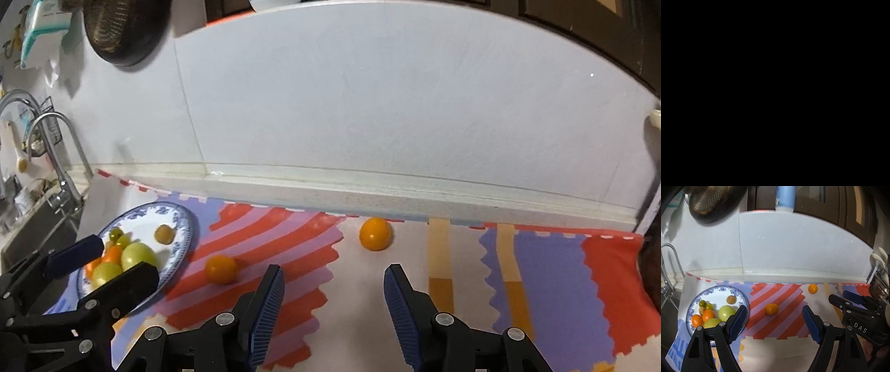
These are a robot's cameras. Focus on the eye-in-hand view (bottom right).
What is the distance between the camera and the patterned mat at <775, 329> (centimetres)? Roughly 19.0 centimetres
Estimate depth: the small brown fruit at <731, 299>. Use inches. Roughly 8.9 inches
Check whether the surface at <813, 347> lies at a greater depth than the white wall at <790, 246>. No
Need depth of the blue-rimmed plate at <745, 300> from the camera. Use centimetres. Roughly 23.9 centimetres
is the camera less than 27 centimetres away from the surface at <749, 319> Yes
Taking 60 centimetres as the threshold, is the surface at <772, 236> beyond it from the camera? No
